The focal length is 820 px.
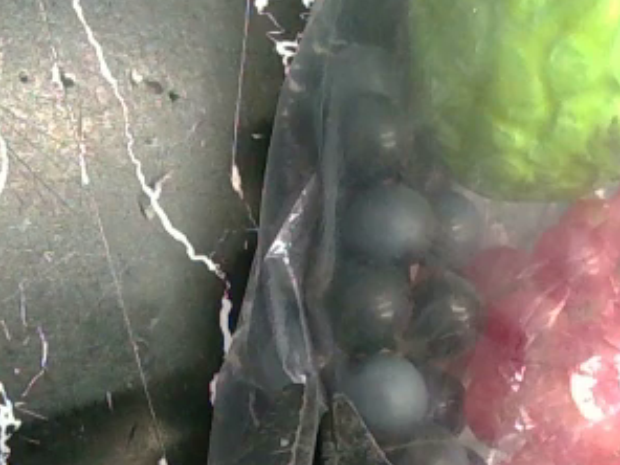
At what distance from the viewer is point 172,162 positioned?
0.172m

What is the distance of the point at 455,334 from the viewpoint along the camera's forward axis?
156 millimetres

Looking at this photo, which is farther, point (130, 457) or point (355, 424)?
point (130, 457)

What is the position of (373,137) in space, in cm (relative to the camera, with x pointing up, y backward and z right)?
(1.9, -16.6, 1.3)

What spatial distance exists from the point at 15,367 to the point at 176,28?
0.075 metres

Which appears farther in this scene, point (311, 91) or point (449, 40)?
point (311, 91)

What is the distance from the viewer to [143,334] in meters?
0.168

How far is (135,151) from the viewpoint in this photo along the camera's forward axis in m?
0.167

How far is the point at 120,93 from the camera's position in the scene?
6.50 inches

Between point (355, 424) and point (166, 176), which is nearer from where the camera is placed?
point (355, 424)

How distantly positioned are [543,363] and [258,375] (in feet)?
0.196

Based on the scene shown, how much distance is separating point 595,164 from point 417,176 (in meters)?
0.034

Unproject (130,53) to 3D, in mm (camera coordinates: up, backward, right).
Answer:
(35, -166, -35)

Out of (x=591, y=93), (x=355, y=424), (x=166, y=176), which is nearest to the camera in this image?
(x=355, y=424)

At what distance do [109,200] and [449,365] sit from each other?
74 millimetres

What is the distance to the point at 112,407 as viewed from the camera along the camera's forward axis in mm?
164

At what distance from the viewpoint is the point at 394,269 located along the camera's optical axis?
0.159 meters

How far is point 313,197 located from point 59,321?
0.057 m

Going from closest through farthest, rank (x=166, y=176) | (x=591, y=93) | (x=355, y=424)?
(x=355, y=424), (x=591, y=93), (x=166, y=176)

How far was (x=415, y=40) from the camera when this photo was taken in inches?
6.52

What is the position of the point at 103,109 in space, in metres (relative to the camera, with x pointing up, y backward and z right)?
(0.024, -0.163, -0.040)

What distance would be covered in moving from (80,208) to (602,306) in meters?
0.102

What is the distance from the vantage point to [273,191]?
0.182 metres
